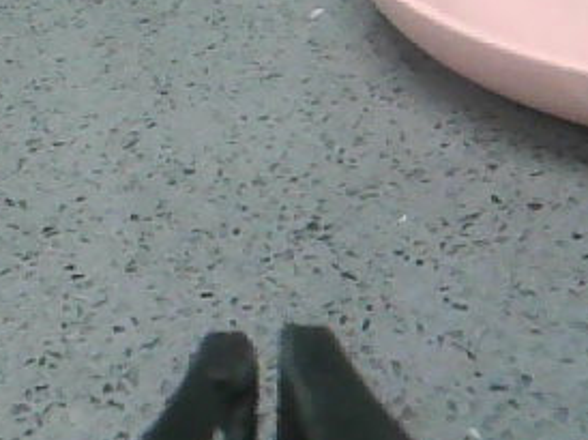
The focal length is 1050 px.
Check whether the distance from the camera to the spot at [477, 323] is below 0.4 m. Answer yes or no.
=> Yes.
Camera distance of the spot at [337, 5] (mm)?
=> Somewhere near 297 mm.
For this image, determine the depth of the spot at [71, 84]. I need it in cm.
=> Estimated at 26.8 cm.
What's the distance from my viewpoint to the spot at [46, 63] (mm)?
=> I'd estimate 278 mm.
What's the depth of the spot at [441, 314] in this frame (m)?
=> 0.197 m or so.
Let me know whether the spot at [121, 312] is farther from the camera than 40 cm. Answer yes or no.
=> No.
